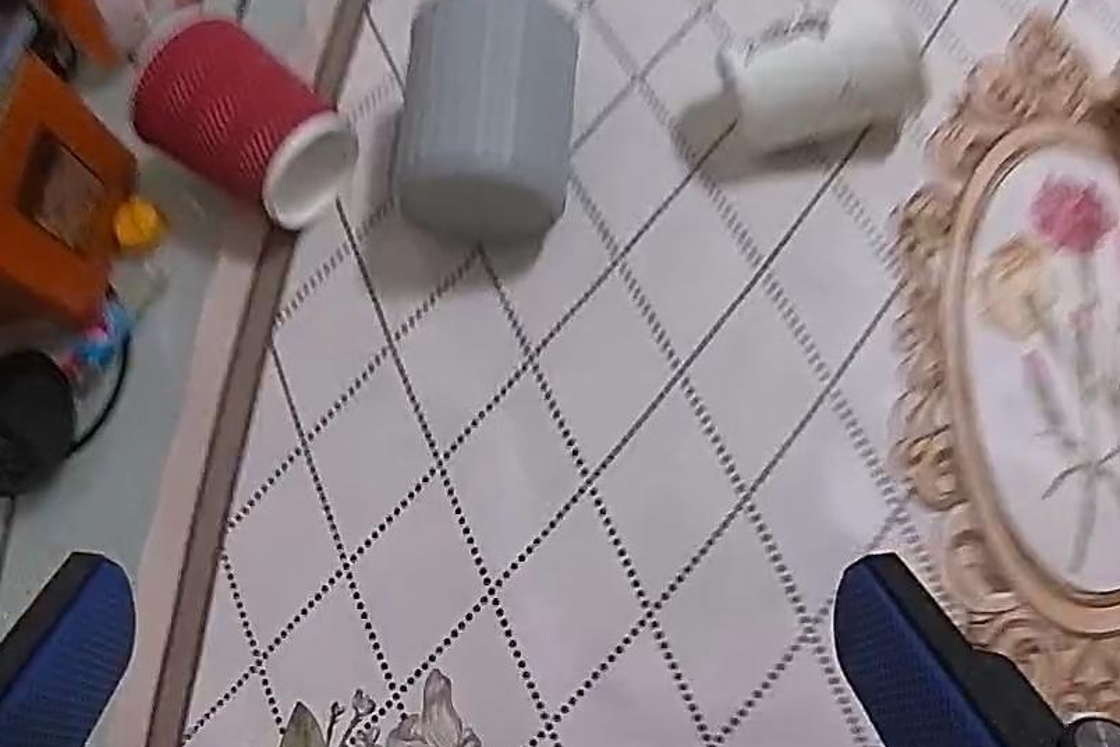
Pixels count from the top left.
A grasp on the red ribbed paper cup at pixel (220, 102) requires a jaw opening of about 7.2 cm.
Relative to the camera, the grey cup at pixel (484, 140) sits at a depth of 36.0 cm.
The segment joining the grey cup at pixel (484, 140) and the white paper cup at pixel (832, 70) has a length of 16.2 cm.
